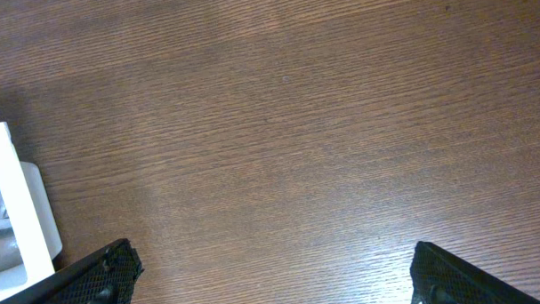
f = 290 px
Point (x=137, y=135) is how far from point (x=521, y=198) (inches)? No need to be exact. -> 13in
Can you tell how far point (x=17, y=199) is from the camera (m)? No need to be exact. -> 0.22m
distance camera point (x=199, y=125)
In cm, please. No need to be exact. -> 26cm
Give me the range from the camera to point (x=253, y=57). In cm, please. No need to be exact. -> 26cm
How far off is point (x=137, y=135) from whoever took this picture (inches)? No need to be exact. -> 10in
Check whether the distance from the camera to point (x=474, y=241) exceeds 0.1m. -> yes
